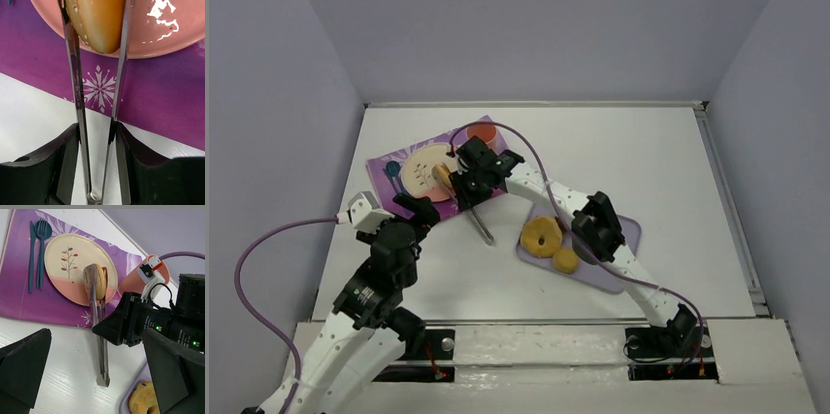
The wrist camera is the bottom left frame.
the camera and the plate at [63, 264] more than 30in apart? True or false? False.
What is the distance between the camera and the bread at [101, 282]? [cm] About 35.2cm.
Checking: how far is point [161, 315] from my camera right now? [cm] Point [161, 315] sits about 26.6cm away.
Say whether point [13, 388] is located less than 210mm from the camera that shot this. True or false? True.
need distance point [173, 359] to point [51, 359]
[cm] Just about 28.1cm.
